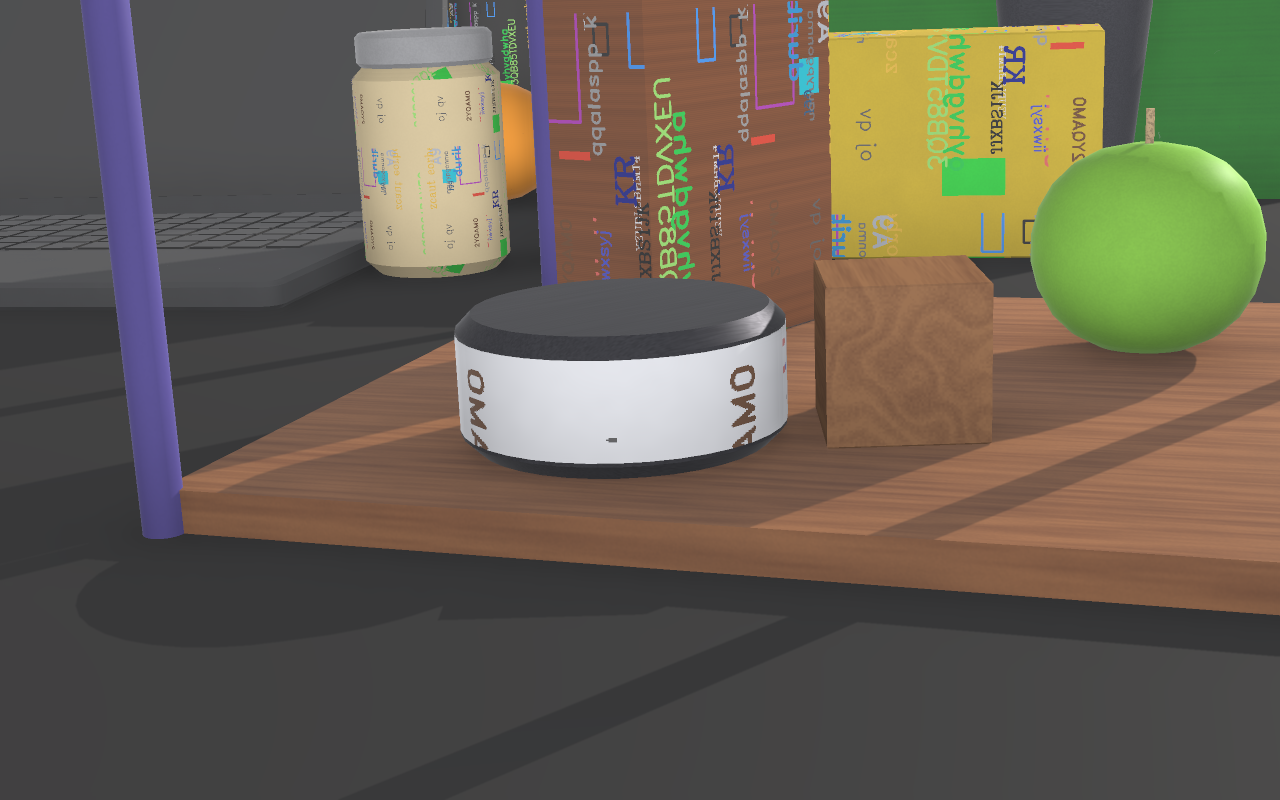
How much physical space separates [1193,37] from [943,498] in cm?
57.7

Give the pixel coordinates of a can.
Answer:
(622, 377)

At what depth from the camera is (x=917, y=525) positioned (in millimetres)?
371

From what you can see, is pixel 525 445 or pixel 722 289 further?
pixel 722 289

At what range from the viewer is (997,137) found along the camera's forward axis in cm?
74.2

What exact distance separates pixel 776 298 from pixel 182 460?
0.20 m

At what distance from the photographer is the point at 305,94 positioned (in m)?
0.91

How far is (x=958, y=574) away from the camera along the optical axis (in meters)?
0.36

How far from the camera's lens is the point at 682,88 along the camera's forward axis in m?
0.52

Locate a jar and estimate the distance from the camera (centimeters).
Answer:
(430, 151), 74.6 centimeters

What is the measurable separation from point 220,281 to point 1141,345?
0.38 meters

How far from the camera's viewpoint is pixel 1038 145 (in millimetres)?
740

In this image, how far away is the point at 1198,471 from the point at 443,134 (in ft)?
1.40

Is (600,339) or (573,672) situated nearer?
(573,672)

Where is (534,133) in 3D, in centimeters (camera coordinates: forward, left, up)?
(65.0, 4.0, 10.0)

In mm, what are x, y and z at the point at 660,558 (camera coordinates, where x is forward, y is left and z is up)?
(383, -5, -35)

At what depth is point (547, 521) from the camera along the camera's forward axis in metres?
0.39

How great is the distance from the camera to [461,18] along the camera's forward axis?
3.454ft

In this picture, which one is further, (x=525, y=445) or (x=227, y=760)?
(x=525, y=445)
